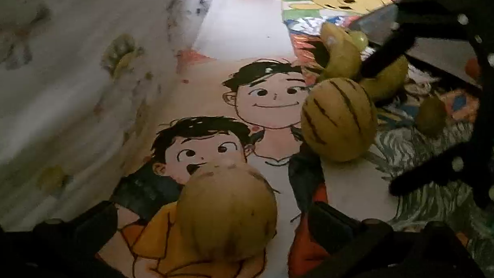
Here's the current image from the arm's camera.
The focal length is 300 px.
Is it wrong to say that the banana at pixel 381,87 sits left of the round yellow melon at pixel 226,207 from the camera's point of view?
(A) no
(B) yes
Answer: (B) yes
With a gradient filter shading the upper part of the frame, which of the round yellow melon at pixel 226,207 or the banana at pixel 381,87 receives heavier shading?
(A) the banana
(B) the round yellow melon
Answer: (A) the banana
